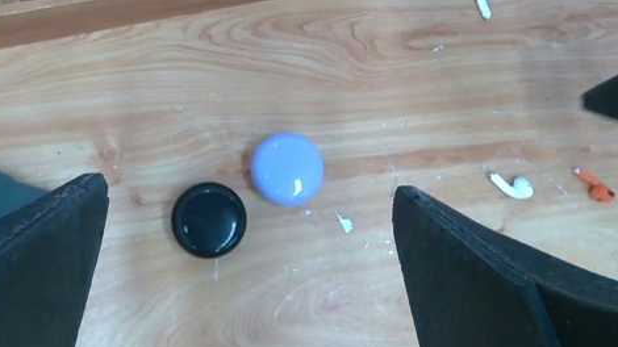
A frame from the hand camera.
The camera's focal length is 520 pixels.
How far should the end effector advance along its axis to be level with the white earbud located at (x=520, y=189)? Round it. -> roughly 13cm
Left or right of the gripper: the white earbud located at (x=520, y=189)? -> right
